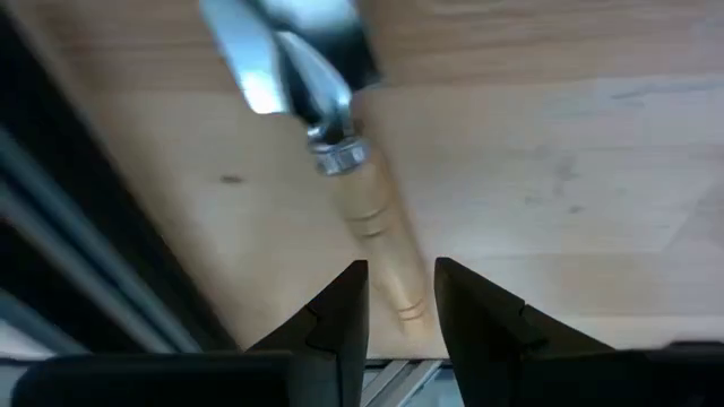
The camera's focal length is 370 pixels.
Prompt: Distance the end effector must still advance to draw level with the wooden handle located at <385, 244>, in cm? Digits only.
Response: 1.5

